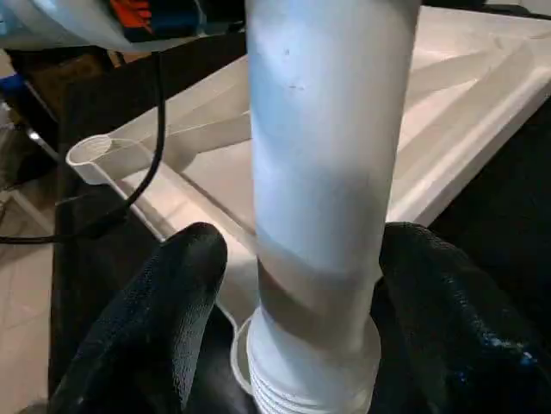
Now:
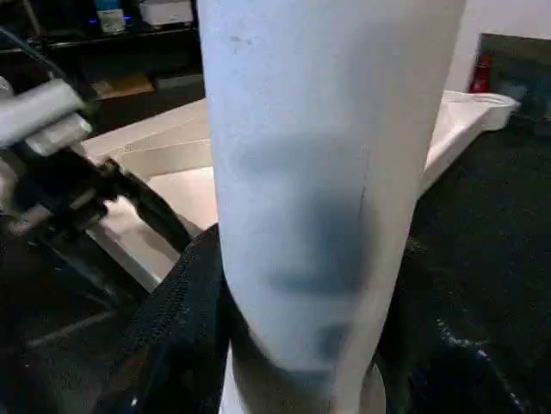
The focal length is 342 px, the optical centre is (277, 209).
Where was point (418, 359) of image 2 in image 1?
on the gripper
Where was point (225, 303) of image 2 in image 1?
on the gripper
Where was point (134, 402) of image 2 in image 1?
on the gripper
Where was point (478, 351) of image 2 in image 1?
on the gripper
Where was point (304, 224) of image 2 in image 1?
out of view
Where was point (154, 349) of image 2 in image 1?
on the gripper
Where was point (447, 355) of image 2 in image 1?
on the gripper
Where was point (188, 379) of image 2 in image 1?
on the gripper
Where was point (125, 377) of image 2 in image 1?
on the gripper
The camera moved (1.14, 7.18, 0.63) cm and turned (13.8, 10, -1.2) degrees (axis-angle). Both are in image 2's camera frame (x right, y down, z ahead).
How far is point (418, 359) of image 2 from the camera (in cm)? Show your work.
In image 1: it moves with the camera, so can't triangulate
Depth ≈ 6.9 cm
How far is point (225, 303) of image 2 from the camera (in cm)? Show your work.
In image 1: it moves with the camera, so can't triangulate
Depth ≈ 8.1 cm
